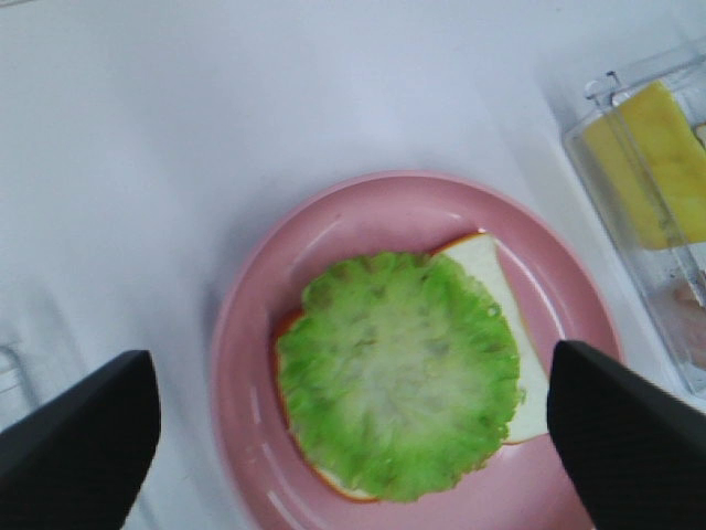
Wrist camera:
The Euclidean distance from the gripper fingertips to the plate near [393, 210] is 0.172 m.
